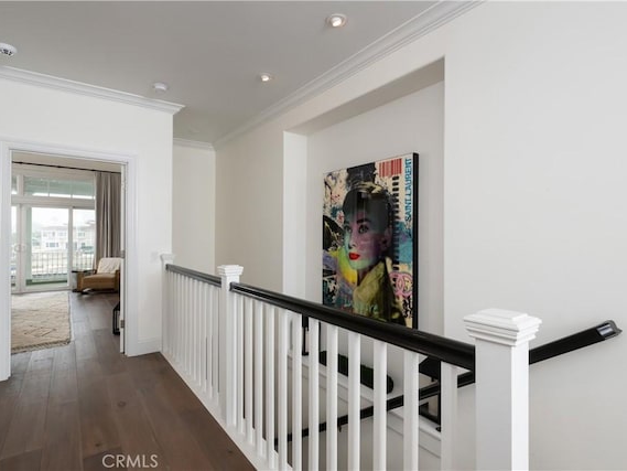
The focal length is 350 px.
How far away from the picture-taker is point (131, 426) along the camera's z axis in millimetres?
2166

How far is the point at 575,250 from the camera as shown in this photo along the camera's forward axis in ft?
5.27

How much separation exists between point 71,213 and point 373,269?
7.46m

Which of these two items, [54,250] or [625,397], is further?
[54,250]

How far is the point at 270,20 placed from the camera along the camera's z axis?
7.34 feet

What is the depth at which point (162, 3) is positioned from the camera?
2.08 metres

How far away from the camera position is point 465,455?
6.58 feet

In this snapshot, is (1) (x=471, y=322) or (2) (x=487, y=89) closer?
(1) (x=471, y=322)

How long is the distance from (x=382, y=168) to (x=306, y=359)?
6.29ft

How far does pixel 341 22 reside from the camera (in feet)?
7.35

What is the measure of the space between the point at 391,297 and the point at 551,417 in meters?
1.22

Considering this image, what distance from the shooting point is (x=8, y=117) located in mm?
2916

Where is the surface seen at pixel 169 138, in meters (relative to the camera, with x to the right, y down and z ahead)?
(-1.51, -1.02, 3.71)

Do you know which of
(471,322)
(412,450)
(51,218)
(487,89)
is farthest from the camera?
(51,218)

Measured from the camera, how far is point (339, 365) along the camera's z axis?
10.2 ft

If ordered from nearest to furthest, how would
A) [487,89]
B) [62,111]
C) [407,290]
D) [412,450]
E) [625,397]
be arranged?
[412,450] → [625,397] → [487,89] → [407,290] → [62,111]

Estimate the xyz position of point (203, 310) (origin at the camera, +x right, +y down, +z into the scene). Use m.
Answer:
(-0.81, 0.55, 2.60)

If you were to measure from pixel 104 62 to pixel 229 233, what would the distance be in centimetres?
245

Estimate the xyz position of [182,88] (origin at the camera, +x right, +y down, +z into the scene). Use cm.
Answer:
(-120, -134, 325)

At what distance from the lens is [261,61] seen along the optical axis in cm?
276

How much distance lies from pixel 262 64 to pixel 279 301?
2035 millimetres

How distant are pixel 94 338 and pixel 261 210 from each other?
7.71 feet

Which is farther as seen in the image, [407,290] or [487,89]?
[407,290]
